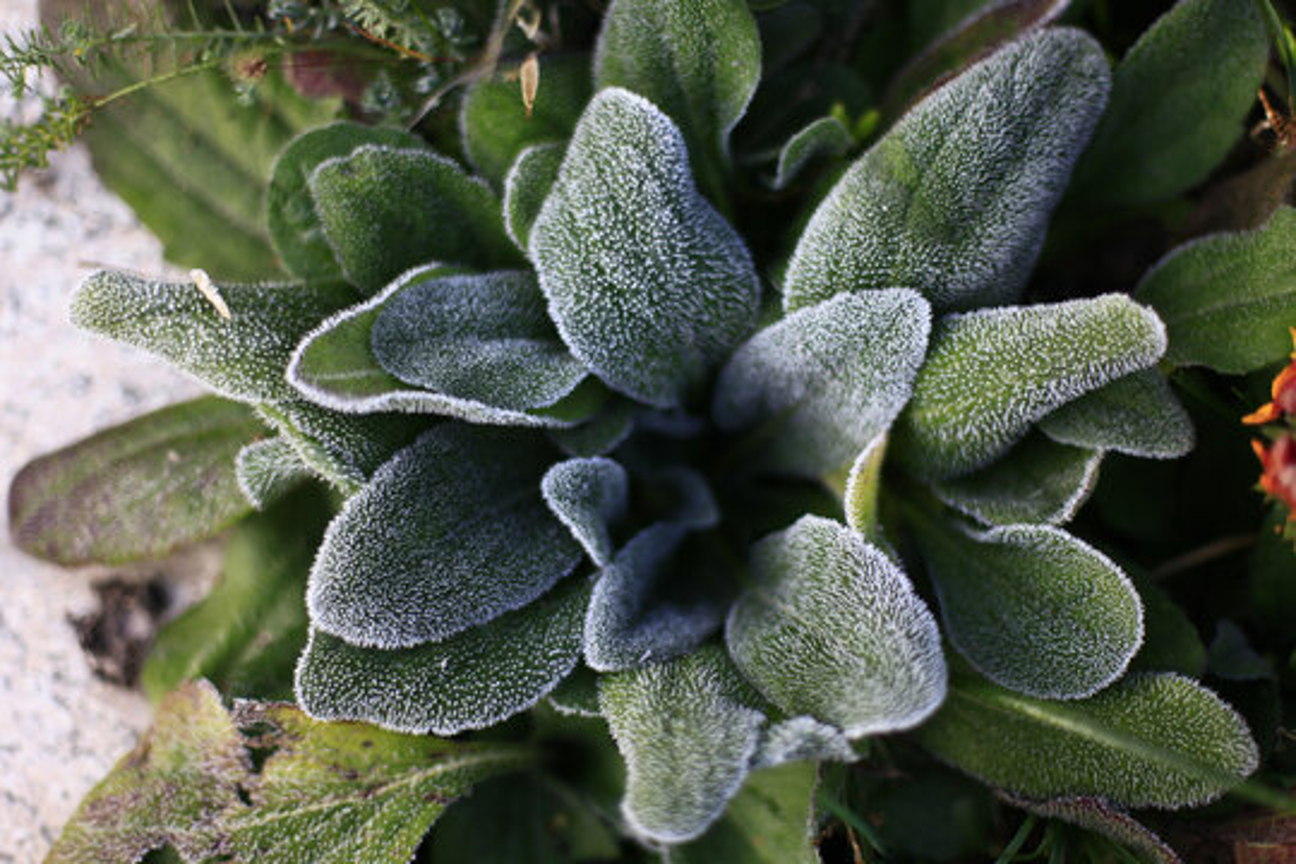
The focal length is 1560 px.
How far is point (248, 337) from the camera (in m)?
0.335
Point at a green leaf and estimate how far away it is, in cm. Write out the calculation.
Position in the image: (1098, 742)
Edge pixels: (918, 733), (1256, 752)
Size in the image = √((1256 - 918)² + (752 - 733)²) = 339 px
Physical size ≈ 7.3 cm
Distance = focal length × physical size / size in the image = 1560 × 7.3 / 339 = 33.6 cm
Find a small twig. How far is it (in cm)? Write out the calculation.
Position in the image: (1203, 555)
Edge pixels: (1153, 574), (1254, 536)
Size in the image = √((1254 - 1153)² + (574 - 536)²) = 108 px
Physical size ≈ 2.6 cm
Distance = focal length × physical size / size in the image = 1560 × 2.6 / 108 = 37.6 cm
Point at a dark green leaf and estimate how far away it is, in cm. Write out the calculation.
Position in the image: (135, 486)
Edge pixels: (10, 531), (262, 433)
Size in the image = √((262 - 10)² + (531 - 433)²) = 270 px
Physical size ≈ 6.8 cm
Distance = focal length × physical size / size in the image = 1560 × 6.8 / 270 = 39.3 cm
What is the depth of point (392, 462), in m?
0.342
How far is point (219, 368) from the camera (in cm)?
33.1
